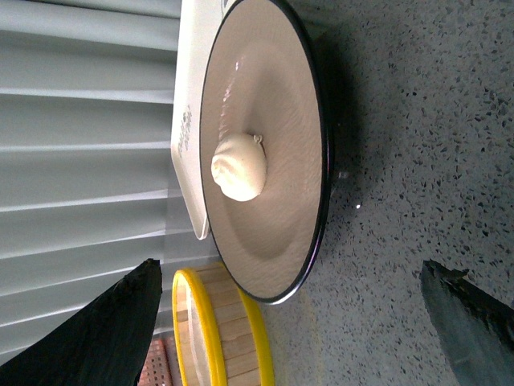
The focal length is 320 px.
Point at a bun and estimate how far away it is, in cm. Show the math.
Location: (238, 168)
Edge pixels: (238, 133), (238, 201)
Size in pixels = 201 − 133 = 68 px
True size ≈ 5.6 cm
Depth = focal length × true size ÷ size in pixels = 320 × 5.6 ÷ 68 = 26.4 cm
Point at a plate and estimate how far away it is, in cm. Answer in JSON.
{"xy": [273, 96], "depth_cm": 24.5}
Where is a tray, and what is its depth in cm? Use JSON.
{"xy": [186, 121], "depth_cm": 58.7}
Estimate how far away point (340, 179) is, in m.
0.217
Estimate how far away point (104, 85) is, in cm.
61.3
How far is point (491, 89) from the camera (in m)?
0.128
